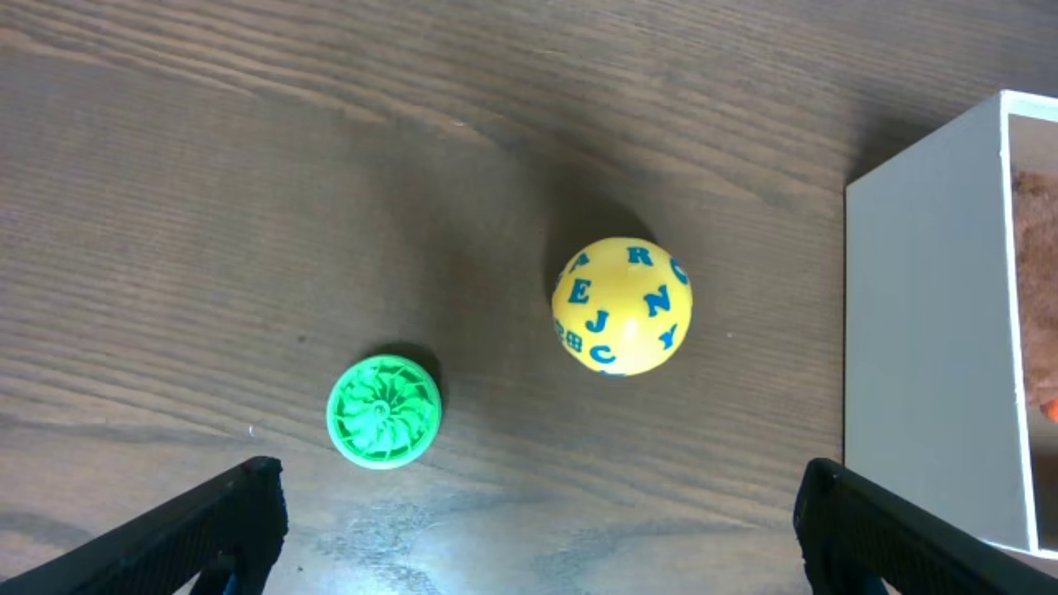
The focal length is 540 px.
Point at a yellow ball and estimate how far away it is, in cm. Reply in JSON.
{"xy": [622, 299], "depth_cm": 22.8}
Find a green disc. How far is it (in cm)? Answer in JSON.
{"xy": [384, 405], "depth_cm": 24.7}
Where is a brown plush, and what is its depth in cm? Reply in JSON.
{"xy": [1034, 184], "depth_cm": 24.3}
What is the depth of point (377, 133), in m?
0.30
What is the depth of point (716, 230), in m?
0.31
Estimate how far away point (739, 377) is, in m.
0.29
